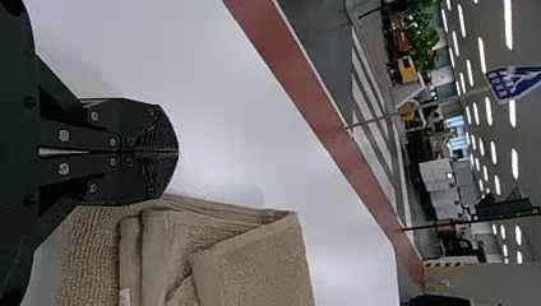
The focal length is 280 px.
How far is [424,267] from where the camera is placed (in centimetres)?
596.8

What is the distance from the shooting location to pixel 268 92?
41.0cm

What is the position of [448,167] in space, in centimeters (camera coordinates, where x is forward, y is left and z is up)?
(741.8, -480.9, -42.7)

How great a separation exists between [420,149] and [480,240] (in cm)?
319.5

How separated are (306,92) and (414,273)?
4.297m

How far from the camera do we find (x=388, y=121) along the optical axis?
21.757ft

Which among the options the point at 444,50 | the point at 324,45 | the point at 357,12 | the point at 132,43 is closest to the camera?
the point at 132,43

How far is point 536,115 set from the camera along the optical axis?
505.0 centimetres

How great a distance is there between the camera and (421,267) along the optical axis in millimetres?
5851

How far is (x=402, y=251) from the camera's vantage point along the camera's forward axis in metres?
4.713

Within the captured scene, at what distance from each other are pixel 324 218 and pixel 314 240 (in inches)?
2.22

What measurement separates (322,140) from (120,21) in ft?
8.726

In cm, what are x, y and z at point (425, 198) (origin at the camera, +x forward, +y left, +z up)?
(815.2, -459.6, -137.9)

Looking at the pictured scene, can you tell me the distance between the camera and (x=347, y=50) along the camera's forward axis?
16.250 ft

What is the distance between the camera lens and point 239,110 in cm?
34.2

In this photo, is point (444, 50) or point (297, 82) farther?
point (444, 50)

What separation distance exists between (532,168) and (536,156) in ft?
1.449

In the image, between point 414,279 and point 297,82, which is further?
point 414,279

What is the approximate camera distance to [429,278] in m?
5.555

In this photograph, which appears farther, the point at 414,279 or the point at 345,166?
the point at 414,279

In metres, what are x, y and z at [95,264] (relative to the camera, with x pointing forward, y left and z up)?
(0.166, 0.107, -0.069)

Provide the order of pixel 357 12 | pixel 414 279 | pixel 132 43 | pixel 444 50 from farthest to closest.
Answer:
pixel 444 50 → pixel 357 12 → pixel 414 279 → pixel 132 43

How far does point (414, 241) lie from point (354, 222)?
606.9 cm
